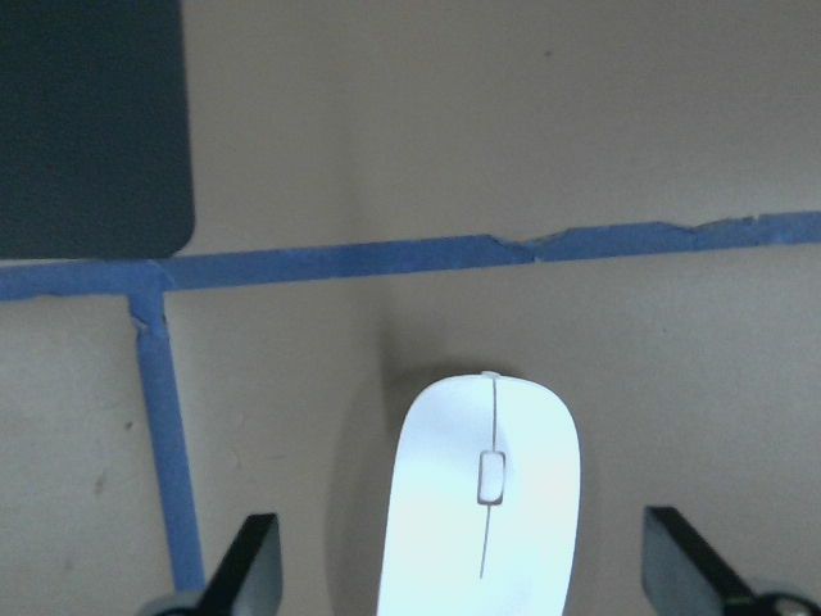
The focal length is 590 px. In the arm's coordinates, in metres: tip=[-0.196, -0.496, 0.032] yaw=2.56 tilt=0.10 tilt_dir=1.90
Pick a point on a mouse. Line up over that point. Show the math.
Mouse: at (485, 487)
Spot straight below the gripper: (452, 505)
Error right in the image ~ 0.010 m
Error up in the image ~ 0.005 m
Image right, in the arm's axes = (cos(yaw), sin(yaw)) = (cos(2.56), sin(2.56)) = (-0.836, 0.549)
Image up, in the arm's axes = (-sin(yaw), cos(yaw)) = (-0.549, -0.836)
Move = error right * image right + error up * image up = 0.010 * (-0.836, 0.549) + 0.005 * (-0.549, -0.836) = (-0.011, 0.001) m
Target = tip + move = (-0.196, -0.496) + (-0.011, 0.001) = (-0.207, -0.495) m
Distance to move = sqrt((-0.011)**2 + 0.001**2) = 0.011 m
Lined up to begin with (within 0.02 m)? 0.011 < 0.02, so yes
